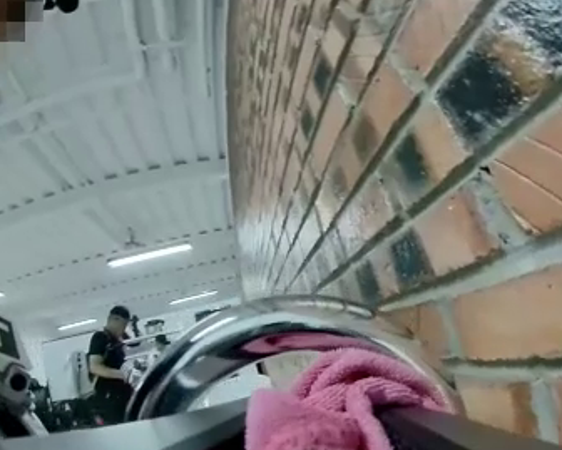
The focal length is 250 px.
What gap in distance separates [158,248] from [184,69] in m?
2.891

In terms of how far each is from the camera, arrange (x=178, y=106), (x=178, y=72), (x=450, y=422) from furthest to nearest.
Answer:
(x=178, y=106) → (x=178, y=72) → (x=450, y=422)

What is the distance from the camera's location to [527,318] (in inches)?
3.59

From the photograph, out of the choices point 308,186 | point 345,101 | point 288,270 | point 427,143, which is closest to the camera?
point 427,143

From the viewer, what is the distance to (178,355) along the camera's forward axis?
0.318 feet

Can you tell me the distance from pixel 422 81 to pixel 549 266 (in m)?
0.143

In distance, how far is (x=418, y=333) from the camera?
185mm

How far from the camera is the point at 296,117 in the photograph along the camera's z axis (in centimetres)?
40.6

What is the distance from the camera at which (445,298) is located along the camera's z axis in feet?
0.504

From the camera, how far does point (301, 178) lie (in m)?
0.427

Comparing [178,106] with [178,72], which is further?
[178,106]

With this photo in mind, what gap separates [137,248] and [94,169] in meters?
1.769

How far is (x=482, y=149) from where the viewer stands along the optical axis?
0.116 meters

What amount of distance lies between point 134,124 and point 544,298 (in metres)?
2.742

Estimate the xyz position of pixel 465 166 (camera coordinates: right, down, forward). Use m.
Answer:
(0.109, -0.040, 0.129)

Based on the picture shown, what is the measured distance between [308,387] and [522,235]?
0.130m

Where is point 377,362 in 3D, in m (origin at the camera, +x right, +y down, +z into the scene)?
(0.036, 0.051, 0.081)

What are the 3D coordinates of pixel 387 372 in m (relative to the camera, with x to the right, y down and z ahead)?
(0.039, 0.055, 0.078)

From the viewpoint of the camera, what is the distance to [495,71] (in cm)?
9.8

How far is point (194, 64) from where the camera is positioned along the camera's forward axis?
6.061ft

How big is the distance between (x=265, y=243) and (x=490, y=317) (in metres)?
0.852

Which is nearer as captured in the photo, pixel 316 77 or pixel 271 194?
pixel 316 77

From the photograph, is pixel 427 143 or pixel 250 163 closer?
pixel 427 143
